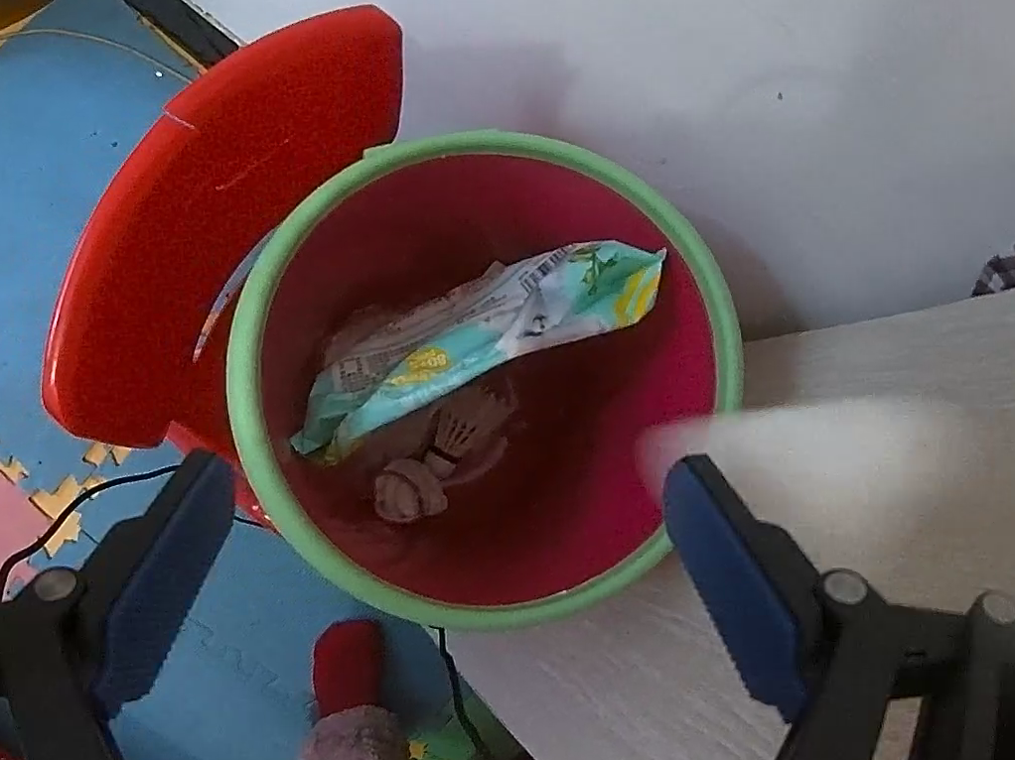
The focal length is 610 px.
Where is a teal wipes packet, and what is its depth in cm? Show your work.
Location: (472, 334)
Edge pixels: (306, 412), (659, 250)
Size in the image = sqrt((659 - 306)^2 + (412 - 250)^2) = 388 px
Physical size ≈ 19.9 cm
Distance = focal length * physical size / size in the image = 610 * 19.9 / 388 = 31.3 cm
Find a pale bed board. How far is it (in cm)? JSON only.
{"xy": [967, 388], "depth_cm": 22.9}
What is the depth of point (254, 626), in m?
0.656
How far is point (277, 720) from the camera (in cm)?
63.8
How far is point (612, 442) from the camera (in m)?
0.371
